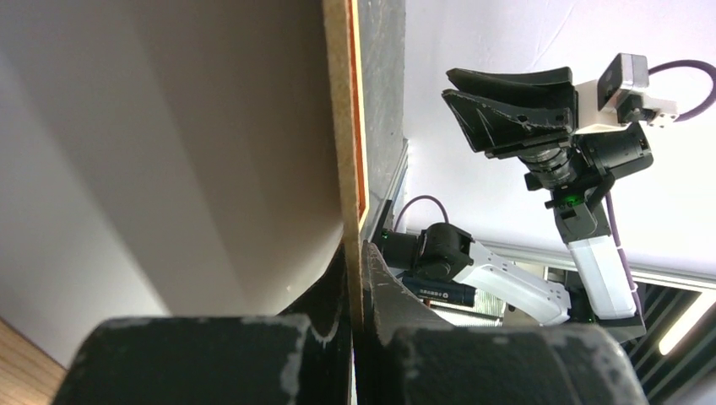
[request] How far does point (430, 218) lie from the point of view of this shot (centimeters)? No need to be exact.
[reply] 97 cm
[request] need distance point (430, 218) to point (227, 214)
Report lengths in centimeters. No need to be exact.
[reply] 80 cm
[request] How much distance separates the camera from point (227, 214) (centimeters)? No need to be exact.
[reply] 21 cm
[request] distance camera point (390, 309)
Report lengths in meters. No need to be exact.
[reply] 0.08 m
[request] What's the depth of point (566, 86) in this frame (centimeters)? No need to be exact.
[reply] 37 cm
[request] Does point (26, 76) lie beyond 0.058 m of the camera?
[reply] yep
